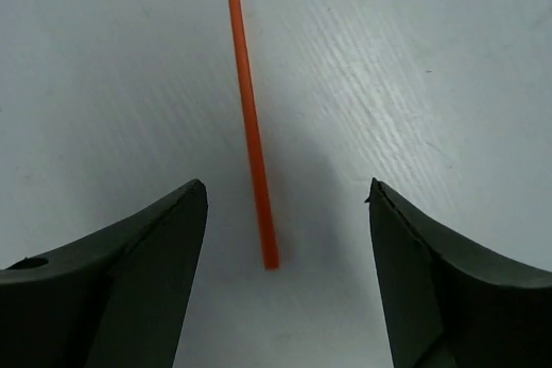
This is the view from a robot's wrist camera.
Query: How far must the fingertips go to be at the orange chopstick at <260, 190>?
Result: I'd put it at 4.8 centimetres.
